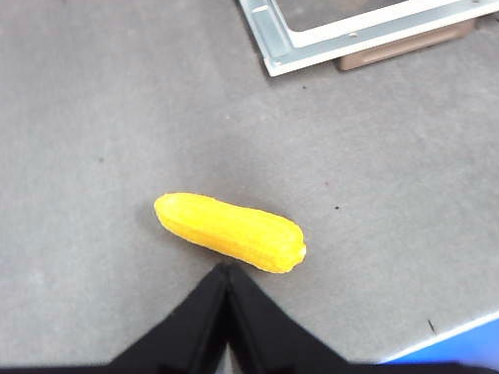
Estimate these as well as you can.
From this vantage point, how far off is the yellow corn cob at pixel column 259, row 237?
around 34.6 cm

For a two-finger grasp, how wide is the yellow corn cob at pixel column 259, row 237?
around 4.0 cm

